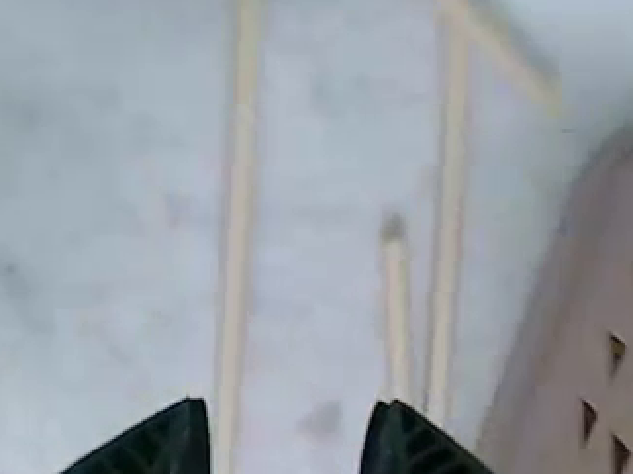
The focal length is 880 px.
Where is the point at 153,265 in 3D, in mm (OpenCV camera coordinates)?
(-38, 7, 207)

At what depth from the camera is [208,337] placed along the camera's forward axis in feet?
0.700

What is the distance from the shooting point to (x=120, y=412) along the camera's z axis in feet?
0.705

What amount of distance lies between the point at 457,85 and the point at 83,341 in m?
0.106

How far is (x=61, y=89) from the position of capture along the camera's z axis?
0.638 feet

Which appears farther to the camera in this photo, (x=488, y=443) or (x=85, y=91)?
(x=488, y=443)

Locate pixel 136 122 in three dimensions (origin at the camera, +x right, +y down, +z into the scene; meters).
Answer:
(-0.040, -0.025, 0.199)

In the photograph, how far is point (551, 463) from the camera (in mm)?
205

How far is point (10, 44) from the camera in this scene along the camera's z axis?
0.626 feet

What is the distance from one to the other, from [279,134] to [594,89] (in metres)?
0.074

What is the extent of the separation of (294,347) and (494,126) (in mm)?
71

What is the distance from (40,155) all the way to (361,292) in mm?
82

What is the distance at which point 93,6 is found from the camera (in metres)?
0.192

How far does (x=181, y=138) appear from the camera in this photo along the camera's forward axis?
0.660 feet

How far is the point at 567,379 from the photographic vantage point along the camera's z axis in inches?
8.28

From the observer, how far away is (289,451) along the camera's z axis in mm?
224

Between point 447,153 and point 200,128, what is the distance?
0.190 ft

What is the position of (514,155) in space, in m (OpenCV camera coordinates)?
(0.046, -0.019, 0.214)
